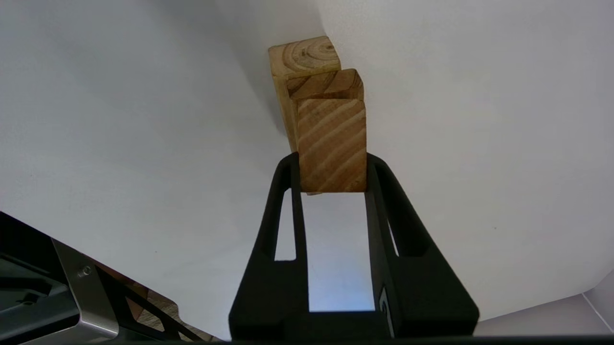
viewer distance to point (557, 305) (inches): 22.9
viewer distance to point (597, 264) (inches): 18.4
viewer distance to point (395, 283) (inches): 2.8
